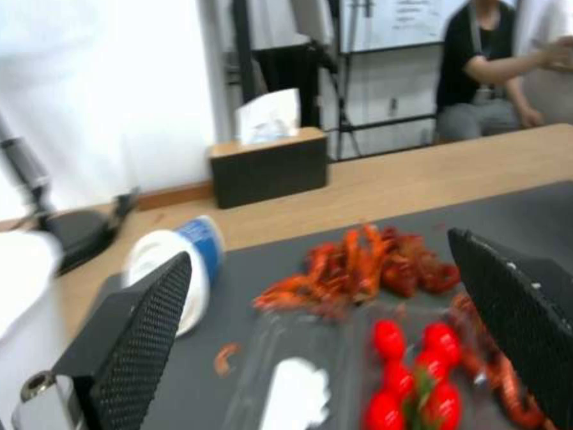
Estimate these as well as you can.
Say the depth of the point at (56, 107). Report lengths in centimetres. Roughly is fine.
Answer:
64 cm
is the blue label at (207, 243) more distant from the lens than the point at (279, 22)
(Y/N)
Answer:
N
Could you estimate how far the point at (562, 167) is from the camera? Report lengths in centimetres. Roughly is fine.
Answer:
62 cm
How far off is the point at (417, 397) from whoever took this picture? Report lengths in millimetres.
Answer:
240 mm
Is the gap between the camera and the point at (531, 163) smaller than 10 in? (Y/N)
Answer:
N
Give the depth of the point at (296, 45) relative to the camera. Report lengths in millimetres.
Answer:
2509 mm
